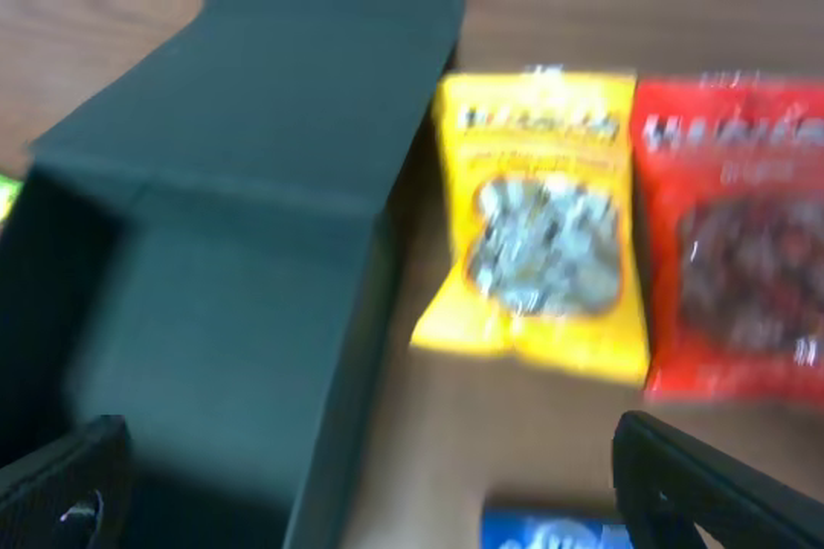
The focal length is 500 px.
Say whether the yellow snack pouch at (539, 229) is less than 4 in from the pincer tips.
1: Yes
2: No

2

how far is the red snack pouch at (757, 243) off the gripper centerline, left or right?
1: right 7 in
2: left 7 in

1

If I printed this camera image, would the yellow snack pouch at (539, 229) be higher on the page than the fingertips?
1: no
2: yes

2

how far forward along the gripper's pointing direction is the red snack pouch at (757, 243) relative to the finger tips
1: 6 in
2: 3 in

1

